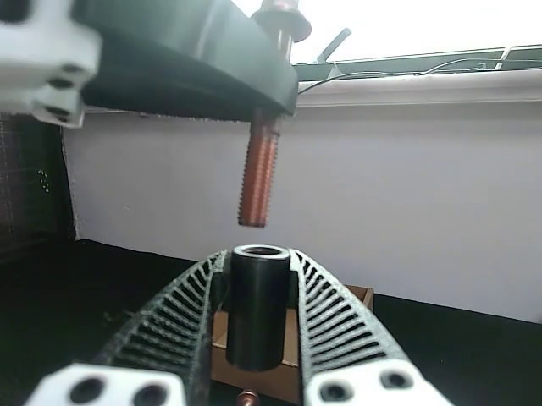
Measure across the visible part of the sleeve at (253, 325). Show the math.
Actual size ≈ 4.0 cm
Endpoints: (248, 371), (263, 245)
Apparent size = √((263 − 248)² + (371 − 245)²) = 127 px
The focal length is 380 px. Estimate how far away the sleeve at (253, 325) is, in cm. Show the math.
Depth = focal length × actual size ÷ apparent size = 380 × 4.0 ÷ 127 = 12.0 cm
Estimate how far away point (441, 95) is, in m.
0.406
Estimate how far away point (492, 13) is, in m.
0.584
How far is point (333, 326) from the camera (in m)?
0.095
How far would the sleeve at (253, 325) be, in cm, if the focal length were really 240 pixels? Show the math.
Depth = focal length × actual size ÷ apparent size = 240 × 4.0 ÷ 127 = 7.6 cm
